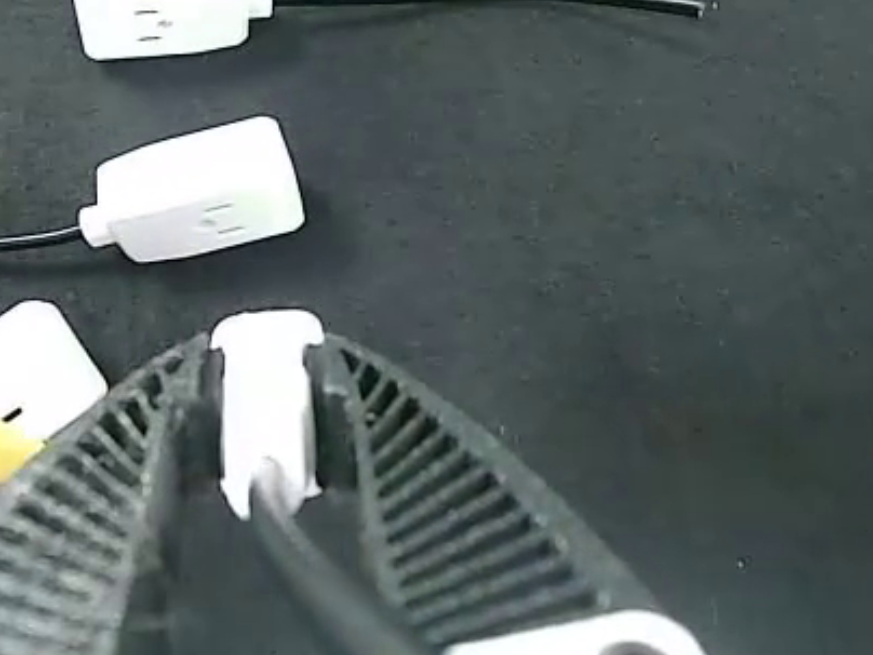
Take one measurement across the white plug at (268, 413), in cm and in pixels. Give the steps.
True span ≈ 1.1 cm
Opposite edges: (220, 417), (313, 410)
Apparent span = √((313 - 220)² + (417 - 410)²) = 93 px
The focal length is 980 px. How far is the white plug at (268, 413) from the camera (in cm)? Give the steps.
Depth = focal length · true span / apparent span = 980 · 1.1 / 93 = 11.6 cm
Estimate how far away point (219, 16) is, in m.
0.27
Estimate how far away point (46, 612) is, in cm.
8.3
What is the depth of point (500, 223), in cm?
25.4
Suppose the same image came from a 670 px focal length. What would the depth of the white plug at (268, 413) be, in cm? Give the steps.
Depth = focal length · true span / apparent span = 670 · 1.1 / 93 = 7.9 cm
